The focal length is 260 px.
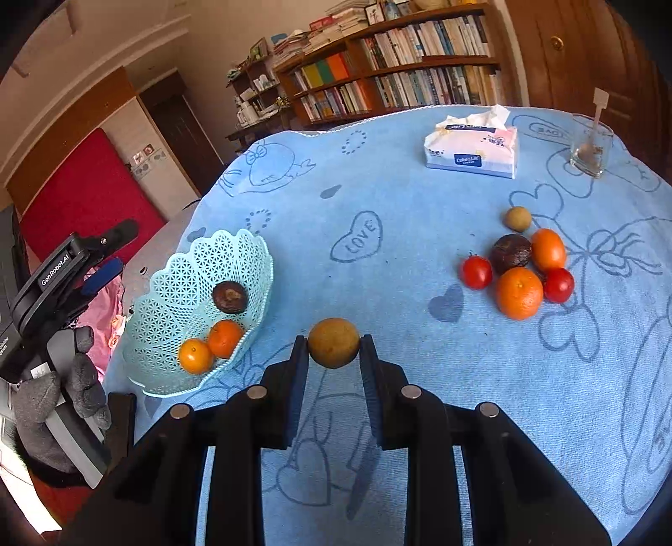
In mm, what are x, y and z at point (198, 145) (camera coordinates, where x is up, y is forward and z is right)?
(2822, 4512, -2920)

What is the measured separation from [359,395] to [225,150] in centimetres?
525.6

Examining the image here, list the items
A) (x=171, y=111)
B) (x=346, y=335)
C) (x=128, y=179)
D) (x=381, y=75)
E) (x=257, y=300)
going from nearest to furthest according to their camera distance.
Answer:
(x=346, y=335) < (x=257, y=300) < (x=381, y=75) < (x=128, y=179) < (x=171, y=111)

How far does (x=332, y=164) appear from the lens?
44.3cm

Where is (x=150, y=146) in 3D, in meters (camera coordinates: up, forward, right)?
(1.779, 2.549, -2.502)

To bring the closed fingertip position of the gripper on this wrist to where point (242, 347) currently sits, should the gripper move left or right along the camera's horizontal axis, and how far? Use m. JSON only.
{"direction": "left", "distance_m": 0.074}

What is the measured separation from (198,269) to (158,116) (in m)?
5.57

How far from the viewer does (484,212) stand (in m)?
0.24

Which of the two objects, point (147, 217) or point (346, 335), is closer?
point (346, 335)

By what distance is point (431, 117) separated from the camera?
399 mm

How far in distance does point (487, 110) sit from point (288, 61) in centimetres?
167.3

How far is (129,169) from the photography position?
2.43 metres

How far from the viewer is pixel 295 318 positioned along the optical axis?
0.25 metres

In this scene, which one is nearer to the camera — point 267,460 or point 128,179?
point 267,460

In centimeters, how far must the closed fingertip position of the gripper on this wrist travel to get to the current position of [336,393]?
7.6

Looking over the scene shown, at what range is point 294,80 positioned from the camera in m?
1.60

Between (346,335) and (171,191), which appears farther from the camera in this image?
(171,191)

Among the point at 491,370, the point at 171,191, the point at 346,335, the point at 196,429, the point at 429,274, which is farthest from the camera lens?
the point at 171,191

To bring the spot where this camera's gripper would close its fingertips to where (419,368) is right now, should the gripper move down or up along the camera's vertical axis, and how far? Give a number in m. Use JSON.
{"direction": "down", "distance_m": 0.031}

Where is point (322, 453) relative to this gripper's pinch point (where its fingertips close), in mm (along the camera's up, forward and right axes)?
(-88, 22, -9)

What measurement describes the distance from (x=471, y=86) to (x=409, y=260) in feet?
3.92

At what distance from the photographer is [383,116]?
45.8 cm

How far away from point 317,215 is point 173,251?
156.2 cm

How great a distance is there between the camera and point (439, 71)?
0.89 metres

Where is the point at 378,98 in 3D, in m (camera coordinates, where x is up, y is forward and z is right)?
(1.069, 1.264, 0.269)

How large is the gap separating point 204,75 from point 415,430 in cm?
460.8

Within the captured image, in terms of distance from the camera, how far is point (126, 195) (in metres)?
2.33
